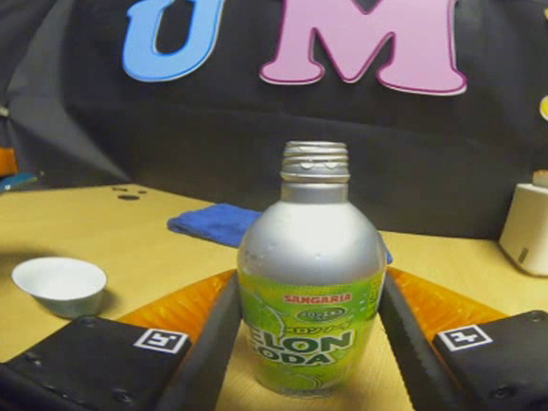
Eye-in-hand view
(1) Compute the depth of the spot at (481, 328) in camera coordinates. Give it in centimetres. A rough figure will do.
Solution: 7 cm
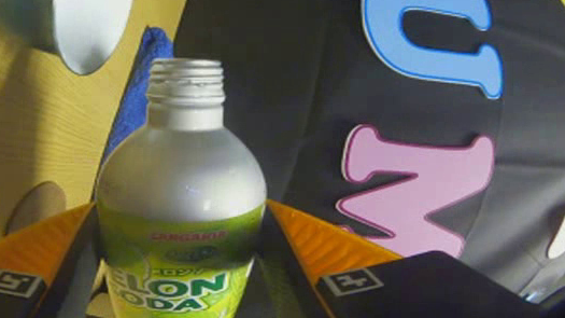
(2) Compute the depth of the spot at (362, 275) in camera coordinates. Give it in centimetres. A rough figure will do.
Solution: 10 cm
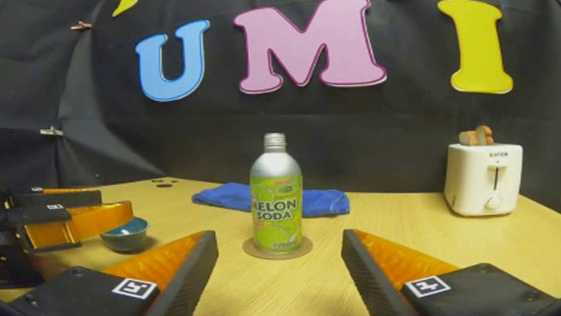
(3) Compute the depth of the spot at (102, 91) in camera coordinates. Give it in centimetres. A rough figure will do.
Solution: 75 cm
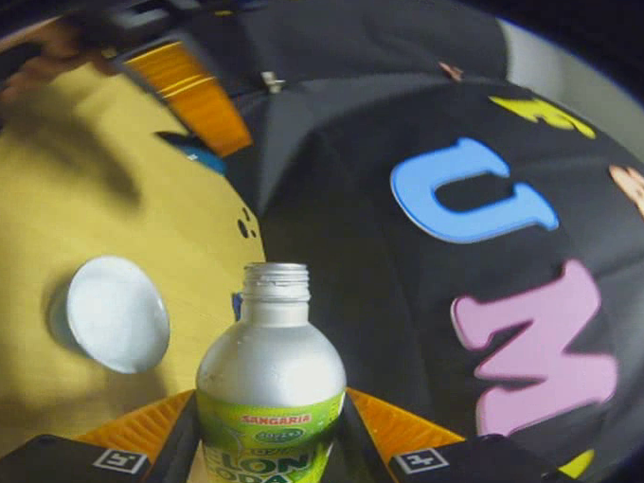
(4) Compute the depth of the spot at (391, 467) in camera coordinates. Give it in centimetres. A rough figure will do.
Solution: 6 cm
